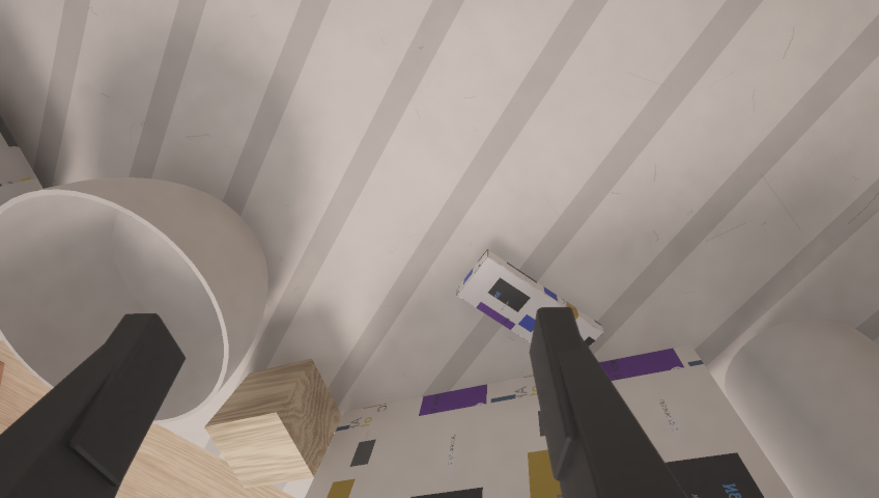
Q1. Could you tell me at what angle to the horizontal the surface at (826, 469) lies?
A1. About 90°

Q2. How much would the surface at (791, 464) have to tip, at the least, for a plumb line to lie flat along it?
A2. About 0°

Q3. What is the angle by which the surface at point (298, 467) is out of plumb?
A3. About 90°

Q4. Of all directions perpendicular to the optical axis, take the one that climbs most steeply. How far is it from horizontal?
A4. About 23°

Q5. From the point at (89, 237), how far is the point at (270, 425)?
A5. About 159 mm

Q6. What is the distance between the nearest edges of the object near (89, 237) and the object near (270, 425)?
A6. About 21 mm

